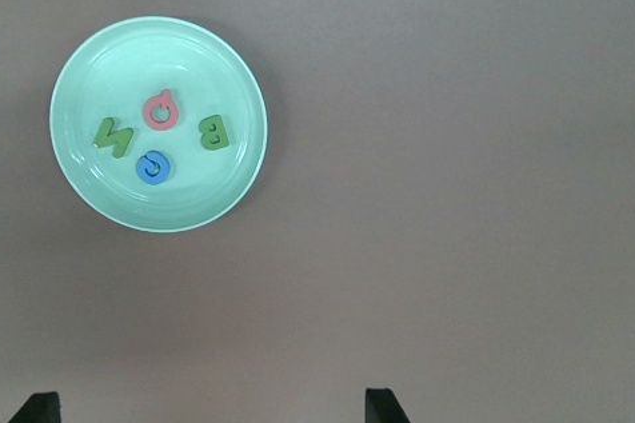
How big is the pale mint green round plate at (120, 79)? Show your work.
Physical size: about 19.5 cm
Edges: (51, 124), (266, 124)
Apparent size = 266 - 51 = 215 px
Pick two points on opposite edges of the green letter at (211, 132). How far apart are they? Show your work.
Physical size: about 3.1 cm
Edges: (207, 117), (217, 149)
Apparent size = sqrt((217 - 207)^2 + (149 - 117)^2) = 34 px
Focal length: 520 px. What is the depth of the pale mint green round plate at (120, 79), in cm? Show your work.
Distance = focal length * physical size / apparent size = 520 * 19.5 / 215 = 47.2 cm
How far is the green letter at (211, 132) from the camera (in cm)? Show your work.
Distance = focal length * physical size / apparent size = 520 * 3.1 / 34 = 47.4 cm
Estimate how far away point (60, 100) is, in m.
0.462
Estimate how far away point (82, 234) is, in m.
0.526
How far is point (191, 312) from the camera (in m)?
0.554
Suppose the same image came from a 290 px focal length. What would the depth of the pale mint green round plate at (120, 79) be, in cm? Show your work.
Distance = focal length * physical size / apparent size = 290 * 19.5 / 215 = 26.3 cm
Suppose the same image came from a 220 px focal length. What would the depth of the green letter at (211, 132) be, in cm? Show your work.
Distance = focal length * physical size / apparent size = 220 * 3.1 / 34 = 20.1 cm
